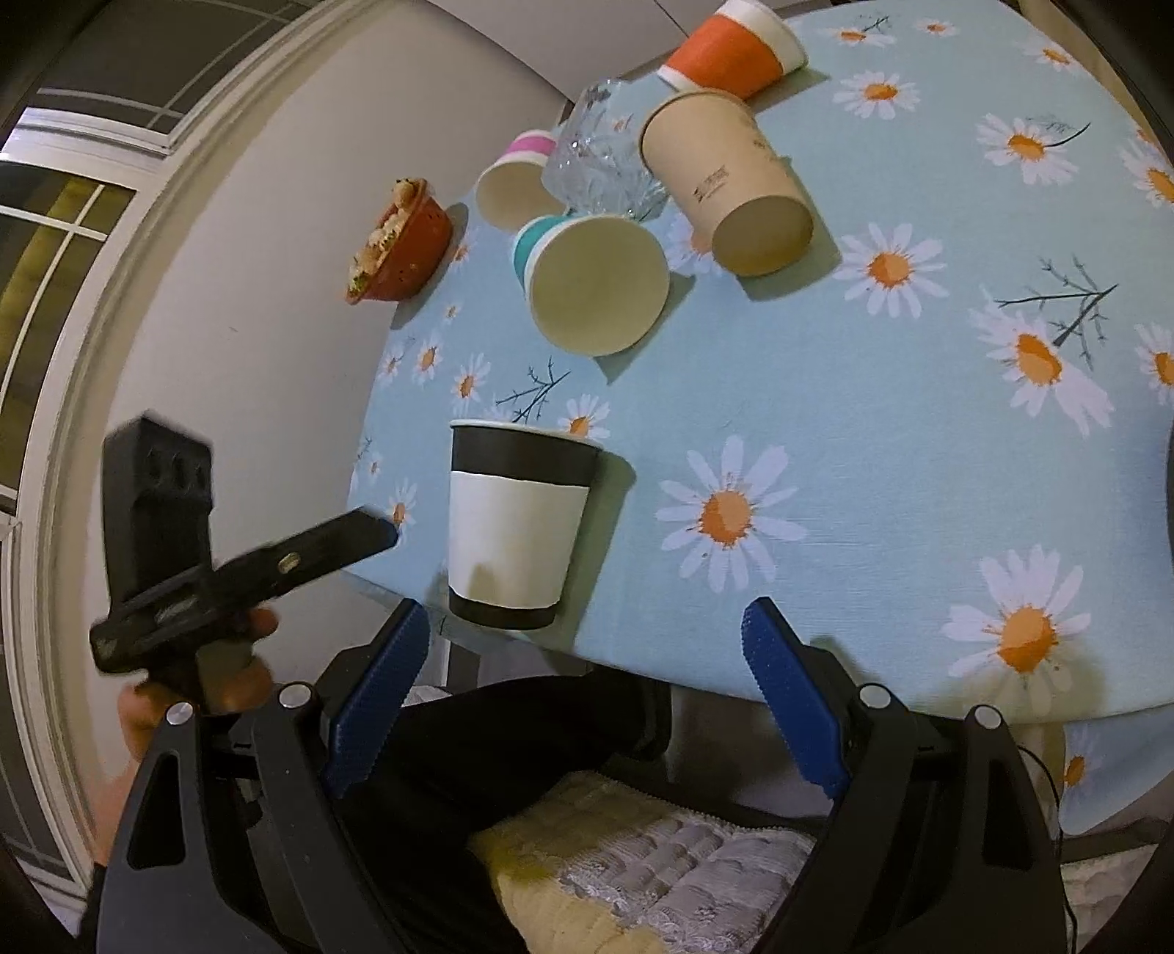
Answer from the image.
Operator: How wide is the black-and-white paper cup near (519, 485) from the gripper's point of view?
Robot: 0.060 m
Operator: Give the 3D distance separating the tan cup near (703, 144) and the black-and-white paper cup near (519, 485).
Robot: 0.176 m
